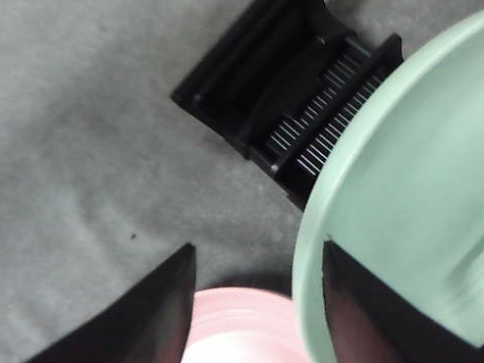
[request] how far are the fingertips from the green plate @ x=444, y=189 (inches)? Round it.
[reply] 5 in
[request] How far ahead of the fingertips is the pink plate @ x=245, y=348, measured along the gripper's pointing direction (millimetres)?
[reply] 133 mm
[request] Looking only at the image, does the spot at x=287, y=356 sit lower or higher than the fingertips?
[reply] lower
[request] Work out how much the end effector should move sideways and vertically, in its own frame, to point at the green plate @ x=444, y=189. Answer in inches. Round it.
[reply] 4 in to the right / 1 in down
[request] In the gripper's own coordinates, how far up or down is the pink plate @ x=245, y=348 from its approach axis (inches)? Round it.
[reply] 6 in down
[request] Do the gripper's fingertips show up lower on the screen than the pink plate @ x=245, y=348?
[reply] no
